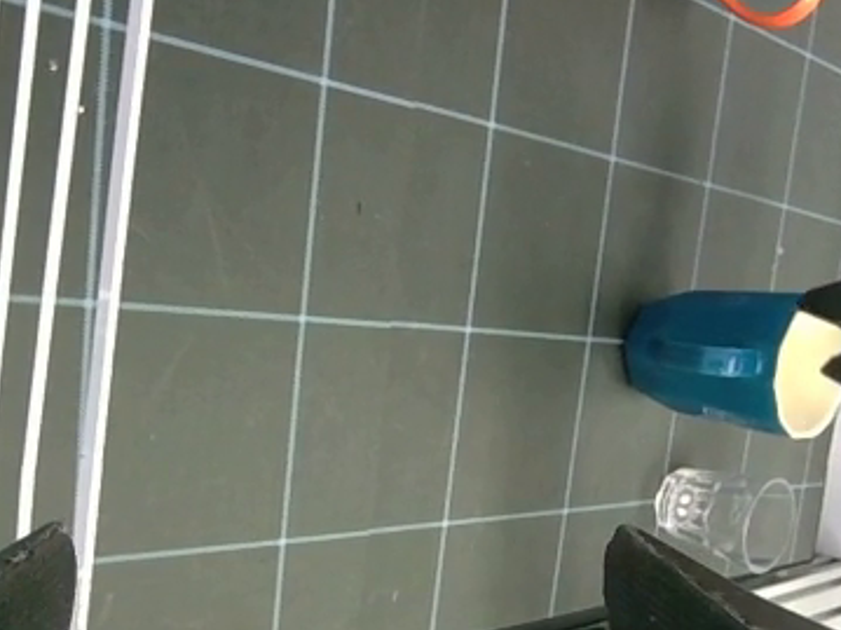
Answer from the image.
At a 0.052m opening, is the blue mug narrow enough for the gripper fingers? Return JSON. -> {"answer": false}
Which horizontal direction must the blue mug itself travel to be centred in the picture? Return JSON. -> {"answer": "left"}
